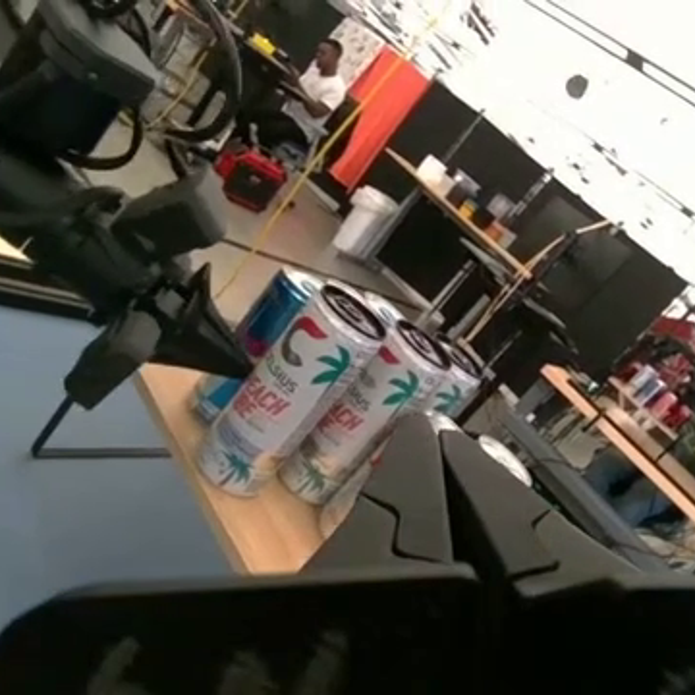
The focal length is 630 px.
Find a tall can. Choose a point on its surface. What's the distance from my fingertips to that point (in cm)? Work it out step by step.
Where the fingertips would meet: pixel (446, 457), depth ≈ 10.9 cm
Tall can: pixel (305, 373), depth ≈ 40.6 cm
Forward = object depth - fingertip depth = 40.6 - 10.9 = 29.7 cm
Right of the fingertips ≈ -6.2 cm
Down from the fingertips ≈ -0.4 cm
Total distance = √(forward² + right² + down²) = √(29.7² + (-6.2)² + (-0.4)²) = 30.3 cm
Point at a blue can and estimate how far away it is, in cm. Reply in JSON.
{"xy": [292, 288], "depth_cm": 46.1}
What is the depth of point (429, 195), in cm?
487.4
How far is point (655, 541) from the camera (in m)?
2.960
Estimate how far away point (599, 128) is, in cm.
462.7
